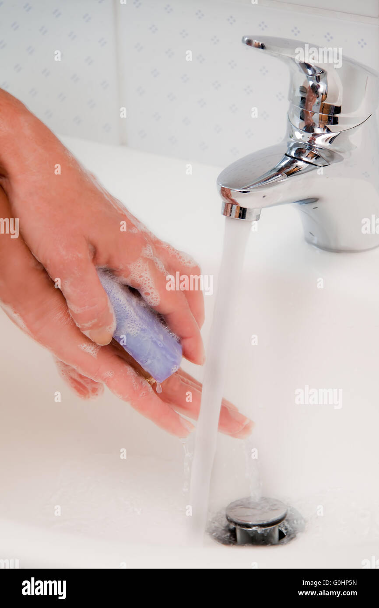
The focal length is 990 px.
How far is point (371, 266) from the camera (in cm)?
72.6
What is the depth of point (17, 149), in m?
0.62
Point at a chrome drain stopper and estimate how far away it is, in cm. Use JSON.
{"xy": [256, 520], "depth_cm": 67.9}
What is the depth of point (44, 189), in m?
0.62
